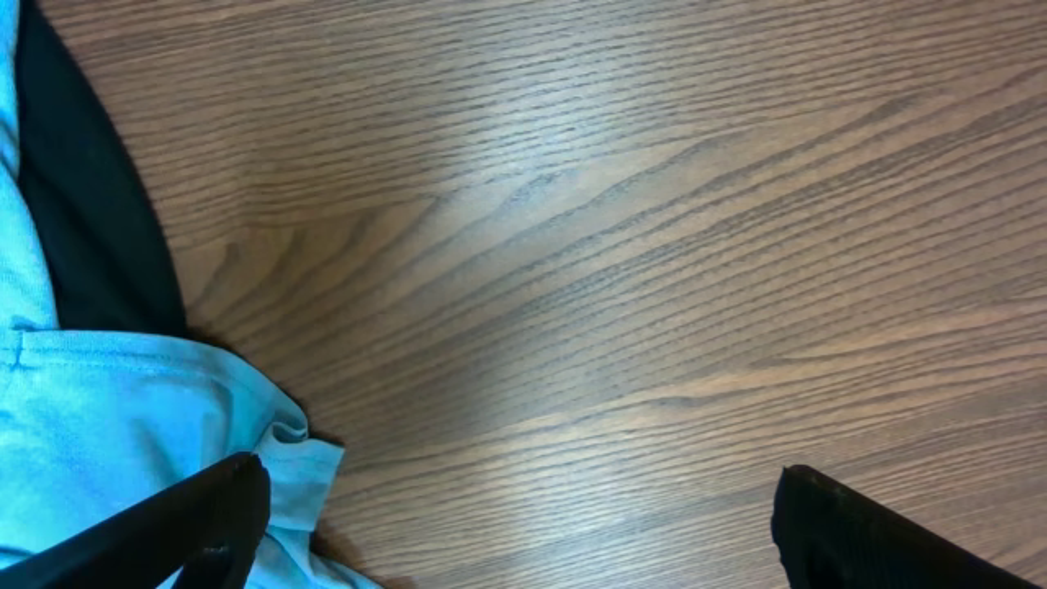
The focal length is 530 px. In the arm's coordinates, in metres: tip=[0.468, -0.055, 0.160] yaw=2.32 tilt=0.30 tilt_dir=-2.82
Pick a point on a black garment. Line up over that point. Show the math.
Black garment: pixel (107, 254)
Where the gripper would land: (479, 304)
Gap right in the image ≈ -0.155 m
Gap up in the image ≈ 0.026 m
Image right, in the arm's axes = (cos(yaw), sin(yaw)) = (cos(2.32), sin(2.32)) = (-0.681, 0.732)
Image up, in the arm's axes = (-sin(yaw), cos(yaw)) = (-0.732, -0.681)
Move = gap right · image right + gap up · image up = -0.155 · (-0.681, 0.732) + 0.026 · (-0.732, -0.681) = (0.087, -0.131) m
New position = tip + move = (0.468, -0.055) + (0.087, -0.131) = (0.555, -0.186) m
Length of the move = √(0.087² + (-0.131)²) = 0.157 m
Lined up before the move (within 0.02 m)? 0.157 ≥ 0.02, so no
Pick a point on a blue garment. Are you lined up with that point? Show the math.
Blue garment: pixel (133, 406)
Where the gripper would land: (479, 304)
Gap right in the image ≈ -0.144 m
Gap up in the image ≈ -0.036 m
Image right, in the arm's axes = (cos(yaw), sin(yaw)) = (cos(2.32), sin(2.32)) = (-0.681, 0.732)
Image up, in the arm's axes = (-sin(yaw), cos(yaw)) = (-0.732, -0.681)
Move = gap right · image right + gap up · image up = -0.144 · (-0.681, 0.732) + (-0.036) · (-0.732, -0.681) = (0.124, -0.081) m
New position = tip + move = (0.468, -0.055) + (0.124, -0.081) = (0.592, -0.136) m
Length of the move = √(0.124² + (-0.081)²) = 0.148 m
Lined up (within 0.02 m)? 0.148 ≥ 0.02, so no
